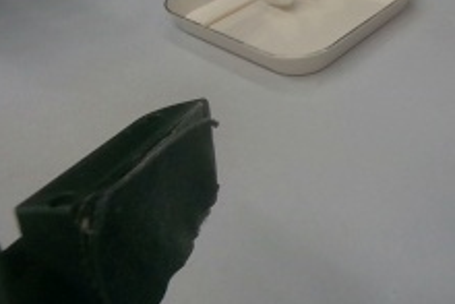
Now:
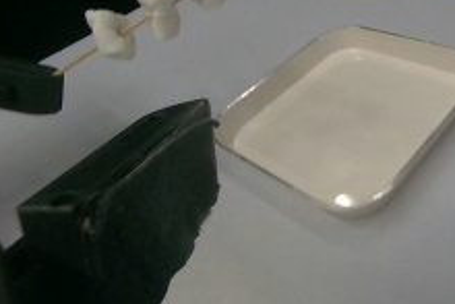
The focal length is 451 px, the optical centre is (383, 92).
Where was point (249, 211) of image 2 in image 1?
[198, 66]
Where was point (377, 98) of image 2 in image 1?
[321, 2]
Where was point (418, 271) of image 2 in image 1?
[349, 108]
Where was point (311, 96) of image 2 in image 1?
out of view
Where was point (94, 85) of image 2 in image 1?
out of view
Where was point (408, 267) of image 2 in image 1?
[340, 106]
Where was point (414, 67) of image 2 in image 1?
out of view
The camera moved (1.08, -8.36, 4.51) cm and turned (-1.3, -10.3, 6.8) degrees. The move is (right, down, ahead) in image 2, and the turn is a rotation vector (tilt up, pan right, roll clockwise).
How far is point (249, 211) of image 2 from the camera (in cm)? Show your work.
Match in image 1: (198, 66)
Lens distortion: small
With the camera's turn undone = (198, 66) rotated by (1.3, 10.3, -6.8) degrees = (285, 74)
Parallax in y = 74 - 211 = -137 px
Pixels from centre = 74 - 92 = -18 px
Depth = (focal length × move down - pixels from centre × move ahead) / parallax = (451 × (-8.36) - (-18) × 4.51) / (-137) = (-3770.36 - (-81.18)) / (-137) = -3689.18 / (-137) = 26.9 cm
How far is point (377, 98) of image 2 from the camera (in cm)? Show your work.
Match in image 1: (321, 2)
Lens distortion: small
With the camera's turn undone = (321, 2) rotated by (1.3, 10.3, -6.8) degrees = (391, -5)
Parallax in y = -5 - 98 = -103 px
Pixels from centre = -5 - 92 = -97 px
Depth = (focal length × move down - pixels from centre × move ahead) / parallax = (451 × (-8.36) - (-97) × 4.51) / (-103) = (-3770.36 - (-437.47)) / (-103) = -3332.89 / (-103) = 32.4 cm
